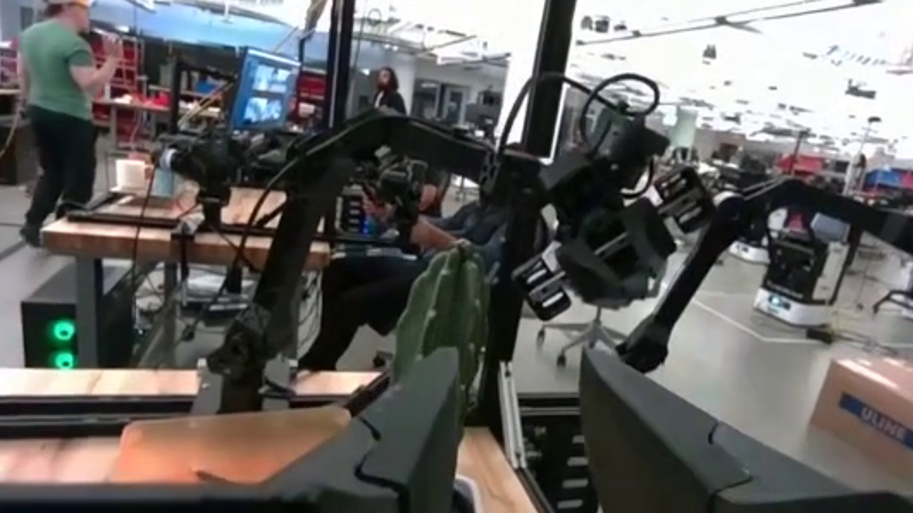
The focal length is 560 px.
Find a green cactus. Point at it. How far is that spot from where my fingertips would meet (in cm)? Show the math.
Where the fingertips would meet: pixel (529, 378), depth ≈ 11.0 cm
Green cactus: pixel (445, 319), depth ≈ 40.5 cm
Ahead = object depth − fingertip depth = 40.5 − 11.0 = 29.5 cm
Right of the fingertips ≈ -3.3 cm
Down from the fingertips ≈ 0.9 cm
Total distance = √(ahead² + right² + down²) = √(29.5² + (-3.3)² + 0.9²) = 29.7 cm
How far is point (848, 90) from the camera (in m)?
4.768
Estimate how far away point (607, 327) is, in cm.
364.2
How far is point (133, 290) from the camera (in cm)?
220.2
